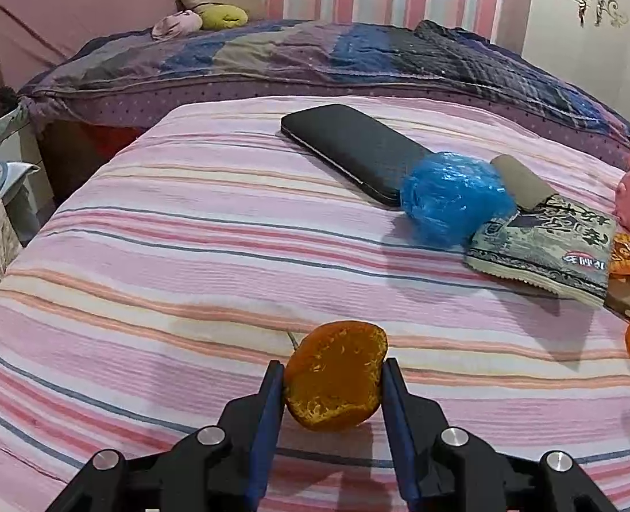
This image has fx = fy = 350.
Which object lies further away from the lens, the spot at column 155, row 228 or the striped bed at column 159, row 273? The spot at column 155, row 228
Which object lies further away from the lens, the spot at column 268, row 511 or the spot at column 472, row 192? The spot at column 472, row 192
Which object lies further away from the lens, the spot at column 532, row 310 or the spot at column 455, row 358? The spot at column 532, row 310
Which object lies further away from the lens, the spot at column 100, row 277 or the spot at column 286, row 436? The spot at column 100, row 277
